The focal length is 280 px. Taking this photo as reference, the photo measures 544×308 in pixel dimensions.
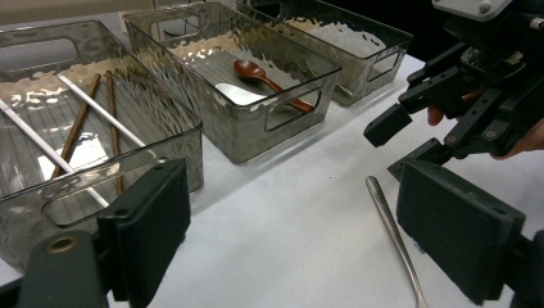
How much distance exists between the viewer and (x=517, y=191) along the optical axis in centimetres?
31.9

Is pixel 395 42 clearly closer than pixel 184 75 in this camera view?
No

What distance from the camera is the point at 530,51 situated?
177mm

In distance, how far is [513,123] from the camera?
175 mm

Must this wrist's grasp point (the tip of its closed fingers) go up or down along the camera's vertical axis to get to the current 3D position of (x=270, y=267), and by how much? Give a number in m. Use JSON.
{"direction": "down", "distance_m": 0.084}

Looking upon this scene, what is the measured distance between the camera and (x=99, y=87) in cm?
36.8

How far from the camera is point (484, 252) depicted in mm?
62

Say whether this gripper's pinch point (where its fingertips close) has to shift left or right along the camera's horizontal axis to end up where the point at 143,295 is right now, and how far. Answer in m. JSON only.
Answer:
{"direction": "left", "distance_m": 0.040}

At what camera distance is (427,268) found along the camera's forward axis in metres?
0.238

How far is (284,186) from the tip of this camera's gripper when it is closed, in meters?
0.175

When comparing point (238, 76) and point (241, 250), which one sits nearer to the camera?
point (241, 250)

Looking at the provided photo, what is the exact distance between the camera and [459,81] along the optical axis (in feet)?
0.727

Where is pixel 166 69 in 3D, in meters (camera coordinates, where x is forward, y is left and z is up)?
(0.331, 0.126, 0.101)

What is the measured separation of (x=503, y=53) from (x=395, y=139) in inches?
7.25

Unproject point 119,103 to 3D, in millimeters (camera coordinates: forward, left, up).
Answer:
(349, 191, 64)

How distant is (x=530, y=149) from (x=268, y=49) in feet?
1.038

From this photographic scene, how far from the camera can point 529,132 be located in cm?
20.0

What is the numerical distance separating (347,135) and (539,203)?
0.223 m

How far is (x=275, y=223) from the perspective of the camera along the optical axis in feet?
0.830

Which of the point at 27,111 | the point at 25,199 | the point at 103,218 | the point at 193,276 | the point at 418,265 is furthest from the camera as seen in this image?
the point at 27,111

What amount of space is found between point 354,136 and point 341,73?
9.0cm

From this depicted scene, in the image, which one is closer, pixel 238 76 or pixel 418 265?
pixel 418 265

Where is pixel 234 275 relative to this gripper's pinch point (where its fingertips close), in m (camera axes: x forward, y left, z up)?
(0.103, 0.039, -0.087)

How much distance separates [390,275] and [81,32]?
434 millimetres

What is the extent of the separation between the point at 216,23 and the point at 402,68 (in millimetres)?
345

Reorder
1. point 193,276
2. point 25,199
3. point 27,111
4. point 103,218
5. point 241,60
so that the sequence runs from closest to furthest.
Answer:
1. point 103,218
2. point 25,199
3. point 193,276
4. point 27,111
5. point 241,60

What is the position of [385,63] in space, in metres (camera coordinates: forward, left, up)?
(0.407, -0.167, 0.134)
